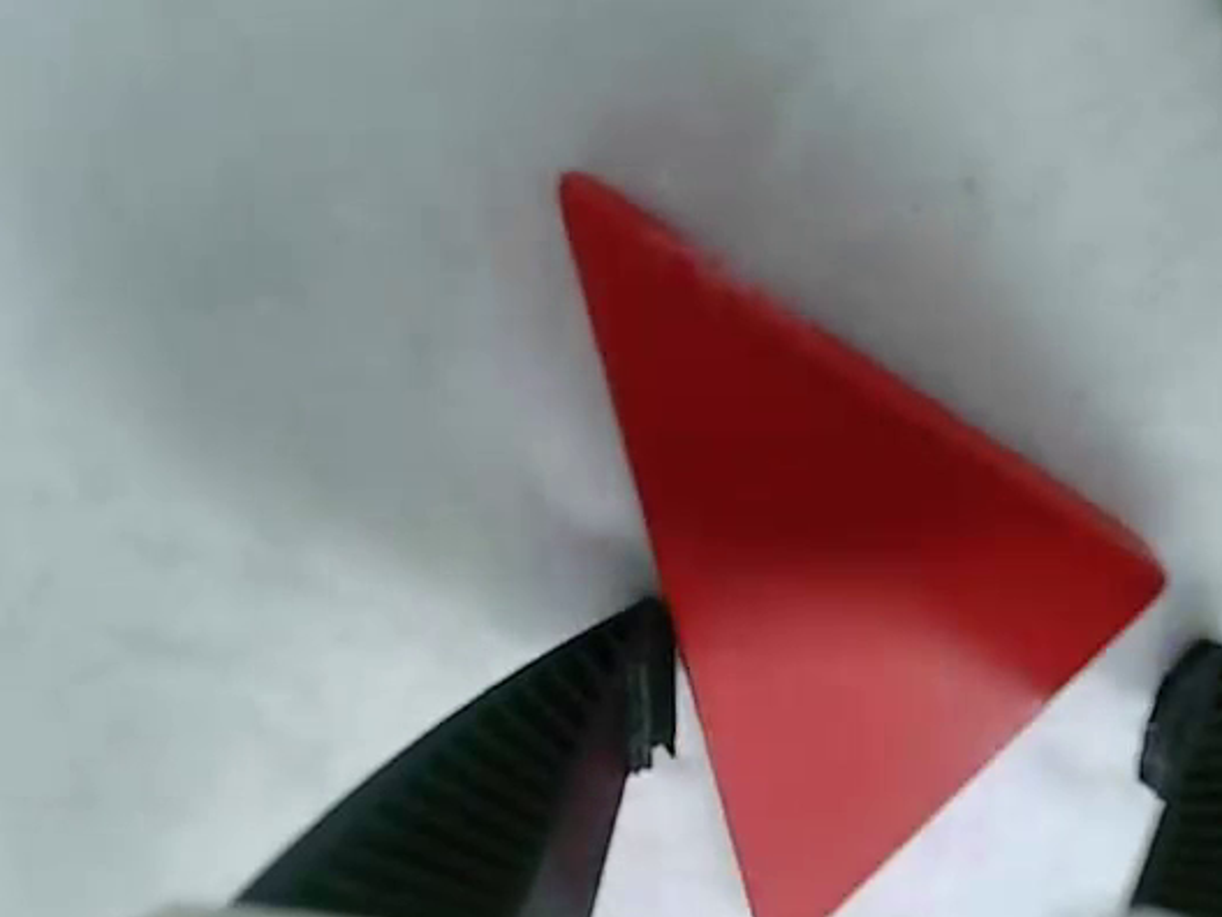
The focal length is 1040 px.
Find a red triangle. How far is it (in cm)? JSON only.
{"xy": [838, 533], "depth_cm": 10.9}
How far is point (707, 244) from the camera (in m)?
0.099
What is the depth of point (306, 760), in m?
0.133
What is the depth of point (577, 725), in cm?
10.4
